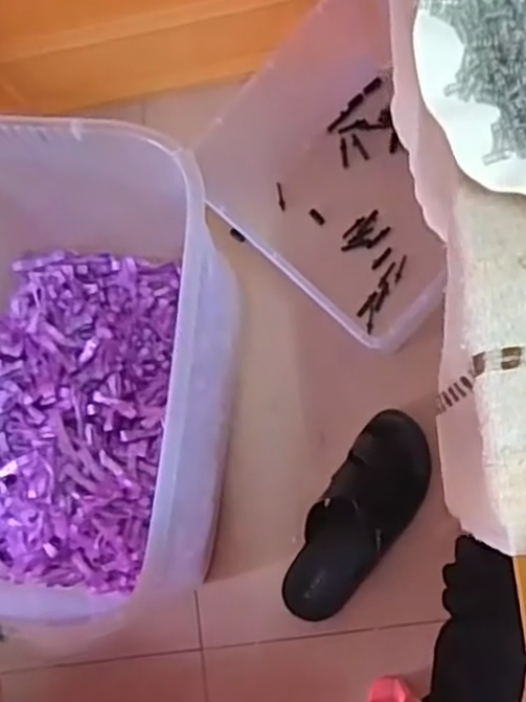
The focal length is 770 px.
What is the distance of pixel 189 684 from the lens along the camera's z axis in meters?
0.872

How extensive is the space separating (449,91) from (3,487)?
26.22 inches

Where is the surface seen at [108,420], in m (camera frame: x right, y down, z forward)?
(-0.166, 0.081, 0.860)

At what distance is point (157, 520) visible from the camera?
0.668m

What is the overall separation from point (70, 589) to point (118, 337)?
0.297m

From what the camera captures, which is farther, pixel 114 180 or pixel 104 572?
pixel 114 180

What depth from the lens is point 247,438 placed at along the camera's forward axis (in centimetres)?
91.5

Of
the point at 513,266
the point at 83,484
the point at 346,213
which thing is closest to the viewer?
the point at 513,266

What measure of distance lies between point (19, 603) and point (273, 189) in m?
0.577

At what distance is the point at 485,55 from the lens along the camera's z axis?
408 millimetres

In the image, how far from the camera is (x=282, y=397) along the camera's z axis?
932 millimetres

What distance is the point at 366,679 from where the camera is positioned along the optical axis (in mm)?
812

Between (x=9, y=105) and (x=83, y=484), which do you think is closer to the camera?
(x=83, y=484)

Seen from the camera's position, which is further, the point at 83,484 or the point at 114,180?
the point at 114,180

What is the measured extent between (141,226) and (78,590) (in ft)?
1.462

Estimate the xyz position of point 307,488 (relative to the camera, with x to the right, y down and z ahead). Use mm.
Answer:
(54, 167, 912)

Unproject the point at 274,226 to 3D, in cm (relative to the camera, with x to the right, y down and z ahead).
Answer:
(1.8, -14.1, 98.2)

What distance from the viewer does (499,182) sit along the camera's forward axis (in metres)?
0.387

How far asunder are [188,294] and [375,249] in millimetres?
304

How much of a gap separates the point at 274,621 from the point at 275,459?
0.192 m

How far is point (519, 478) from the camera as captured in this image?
1.194ft

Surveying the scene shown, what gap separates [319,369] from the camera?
3.094 ft

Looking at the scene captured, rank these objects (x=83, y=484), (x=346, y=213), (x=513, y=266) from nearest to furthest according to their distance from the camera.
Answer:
(x=513, y=266) < (x=83, y=484) < (x=346, y=213)
